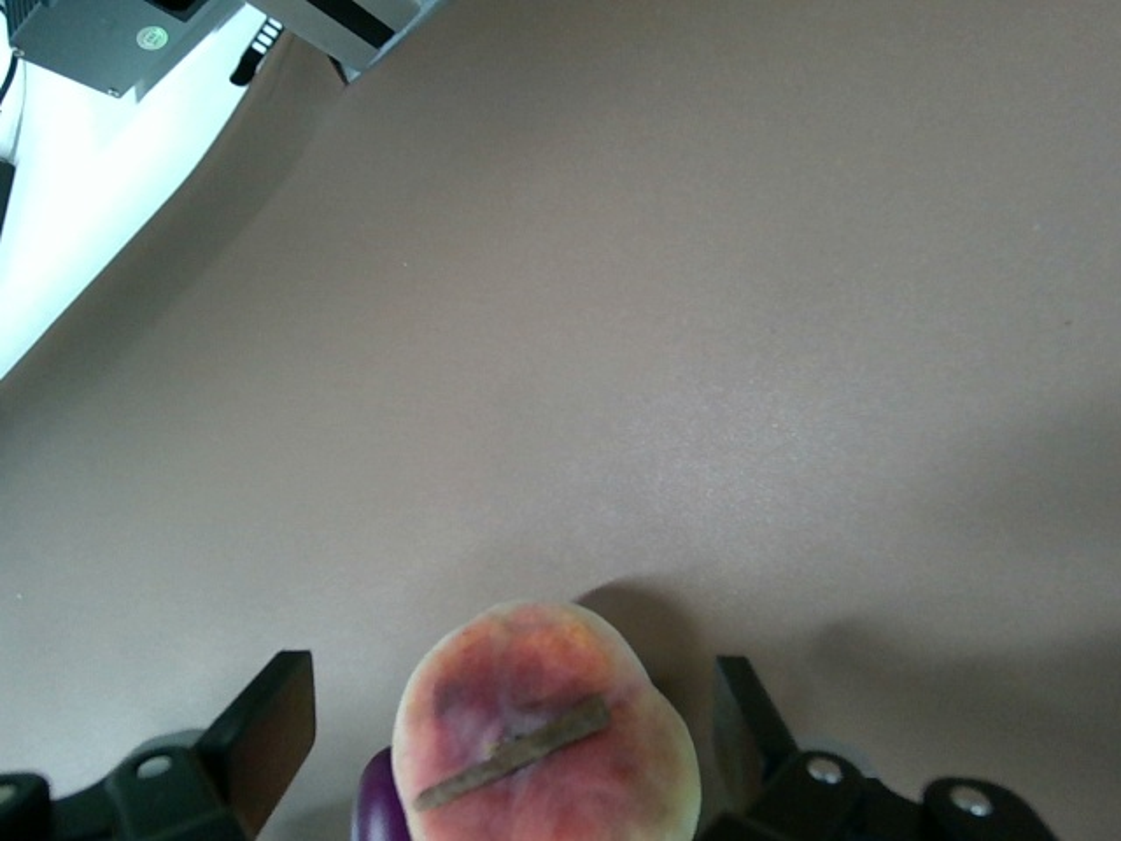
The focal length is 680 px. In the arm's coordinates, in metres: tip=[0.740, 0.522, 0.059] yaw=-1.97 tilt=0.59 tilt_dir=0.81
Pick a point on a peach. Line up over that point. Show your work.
Peach: pixel (545, 731)
Going straight down, the gripper lands at: (520, 670)
Offset right in the picture: about 0.013 m
Offset up in the picture: about -0.010 m
Picture right, in the arm's axes = (cos(yaw), sin(yaw)) = (cos(-1.97), sin(-1.97)) = (-0.389, -0.921)
Picture up, in the arm's axes = (-sin(yaw), cos(yaw)) = (0.921, -0.389)
Move = offset right * picture right + offset up * picture up = 0.013 * (-0.389, -0.921) + (-0.010) * (0.921, -0.389) = (-0.014, -0.008) m
Target = tip + move = (0.740, 0.522) + (-0.014, -0.008) = (0.726, 0.514) m
Length of the move = sqrt((-0.014)^2 + (-0.008)^2) = 0.016 m
Lined up to begin with (within 0.02 m)? 0.016 < 0.02, so yes
